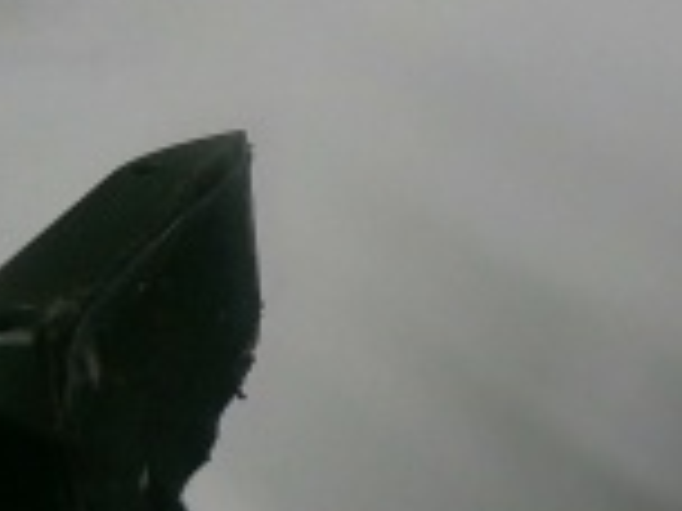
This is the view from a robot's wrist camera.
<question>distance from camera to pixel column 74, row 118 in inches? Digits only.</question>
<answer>9.1</answer>
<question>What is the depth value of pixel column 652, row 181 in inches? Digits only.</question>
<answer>7.2</answer>
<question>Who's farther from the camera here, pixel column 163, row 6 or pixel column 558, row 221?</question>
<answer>pixel column 163, row 6</answer>
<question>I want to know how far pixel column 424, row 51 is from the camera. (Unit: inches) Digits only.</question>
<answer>8.4</answer>
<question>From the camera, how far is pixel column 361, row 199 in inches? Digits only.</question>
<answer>7.9</answer>
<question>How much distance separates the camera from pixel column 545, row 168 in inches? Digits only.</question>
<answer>7.6</answer>
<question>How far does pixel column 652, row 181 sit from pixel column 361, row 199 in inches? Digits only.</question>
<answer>2.3</answer>
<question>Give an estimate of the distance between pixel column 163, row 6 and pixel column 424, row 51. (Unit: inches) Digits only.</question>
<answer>2.7</answer>
